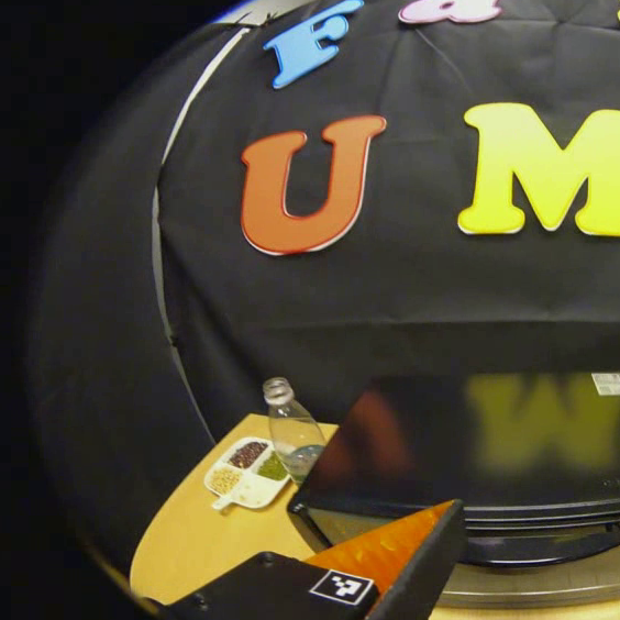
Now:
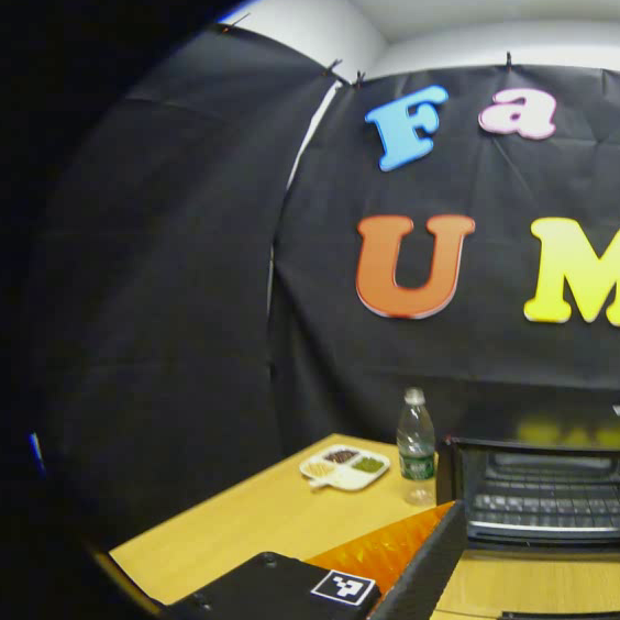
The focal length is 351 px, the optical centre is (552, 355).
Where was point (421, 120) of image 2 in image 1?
[327, 31]
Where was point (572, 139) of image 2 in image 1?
[523, 20]
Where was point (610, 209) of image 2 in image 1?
[577, 92]
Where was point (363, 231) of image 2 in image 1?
[247, 159]
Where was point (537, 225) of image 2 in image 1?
[472, 113]
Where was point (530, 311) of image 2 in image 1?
[467, 223]
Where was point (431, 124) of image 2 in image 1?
[338, 32]
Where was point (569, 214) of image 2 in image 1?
[519, 99]
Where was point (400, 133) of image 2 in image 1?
[300, 49]
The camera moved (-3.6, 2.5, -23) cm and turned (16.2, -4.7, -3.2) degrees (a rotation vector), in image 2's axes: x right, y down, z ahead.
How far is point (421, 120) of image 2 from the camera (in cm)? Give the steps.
Same point in image 1: (327, 31)
Lens distortion: too large to triangulate
Depth by eye ≈ 75.3 cm
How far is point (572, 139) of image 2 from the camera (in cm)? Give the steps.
Same point in image 1: (523, 20)
Lens distortion: too large to triangulate
Depth by eye ≈ 81.6 cm
